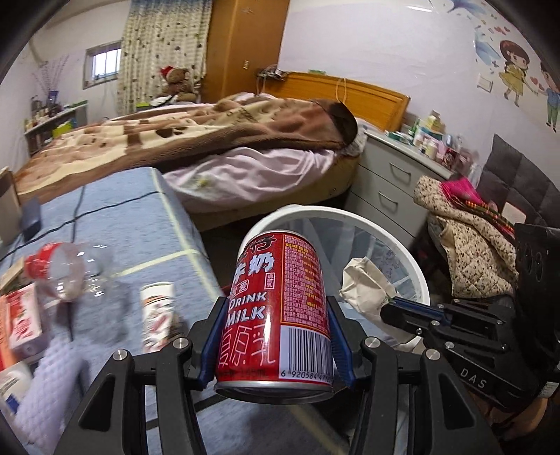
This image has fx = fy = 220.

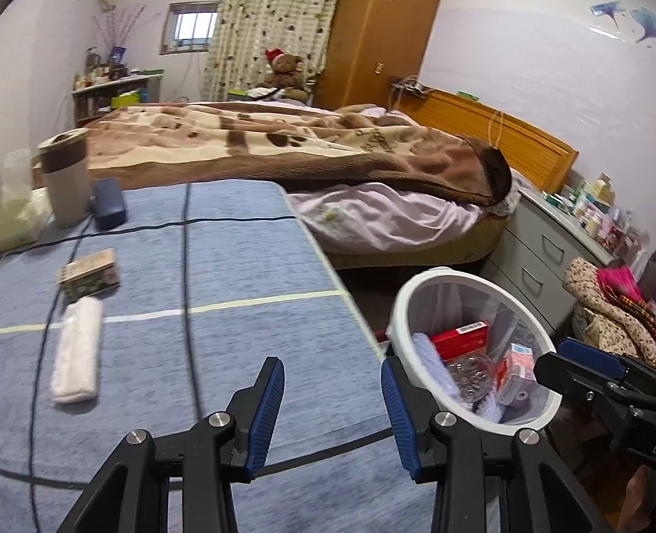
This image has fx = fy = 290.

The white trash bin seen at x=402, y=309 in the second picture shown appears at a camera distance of 0.293 meters.
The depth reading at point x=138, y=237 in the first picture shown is 0.227 meters.
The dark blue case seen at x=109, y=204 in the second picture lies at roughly 0.325 meters from the camera.
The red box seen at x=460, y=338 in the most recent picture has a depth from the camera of 0.368 meters.
